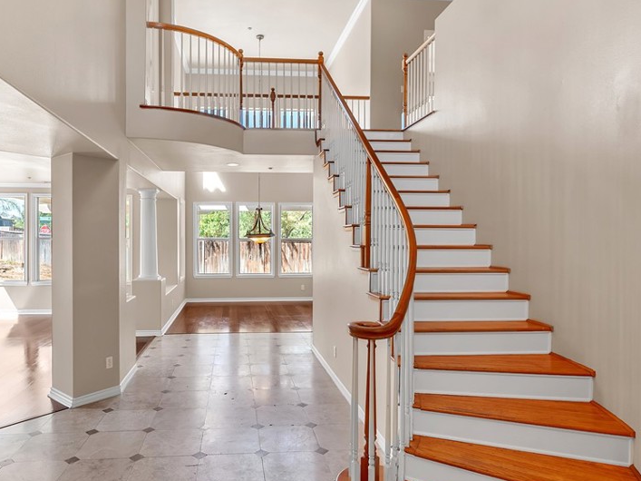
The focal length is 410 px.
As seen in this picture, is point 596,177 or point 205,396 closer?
point 596,177

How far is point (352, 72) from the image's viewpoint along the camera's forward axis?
838 centimetres

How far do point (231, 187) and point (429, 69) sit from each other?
5665 mm

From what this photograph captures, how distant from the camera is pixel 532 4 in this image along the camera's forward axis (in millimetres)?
3539

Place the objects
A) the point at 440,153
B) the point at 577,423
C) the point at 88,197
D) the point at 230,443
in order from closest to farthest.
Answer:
the point at 577,423
the point at 230,443
the point at 88,197
the point at 440,153

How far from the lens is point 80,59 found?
2.87 meters

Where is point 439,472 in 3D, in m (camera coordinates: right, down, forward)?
(0.65, 1.32, 2.47)

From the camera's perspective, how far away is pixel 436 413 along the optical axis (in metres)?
2.72

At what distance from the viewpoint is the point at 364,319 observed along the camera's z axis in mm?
3665

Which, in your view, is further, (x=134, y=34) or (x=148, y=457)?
(x=134, y=34)

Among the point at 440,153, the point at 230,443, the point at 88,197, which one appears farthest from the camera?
the point at 440,153

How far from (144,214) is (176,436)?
4301 mm

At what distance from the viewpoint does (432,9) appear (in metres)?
7.67

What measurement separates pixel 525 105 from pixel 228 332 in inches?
209

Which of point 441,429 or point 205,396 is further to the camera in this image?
point 205,396

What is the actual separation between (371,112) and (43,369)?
642cm

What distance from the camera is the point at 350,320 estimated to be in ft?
13.4

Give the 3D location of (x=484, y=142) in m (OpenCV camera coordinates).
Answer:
(1.54, -0.94, 4.21)

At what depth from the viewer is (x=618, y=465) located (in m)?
2.56

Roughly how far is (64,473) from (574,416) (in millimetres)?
3330

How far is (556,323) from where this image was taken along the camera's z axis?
10.8 ft

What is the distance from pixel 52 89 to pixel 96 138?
894 millimetres

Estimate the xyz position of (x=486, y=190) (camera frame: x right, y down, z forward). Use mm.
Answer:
(1549, -486, 4190)
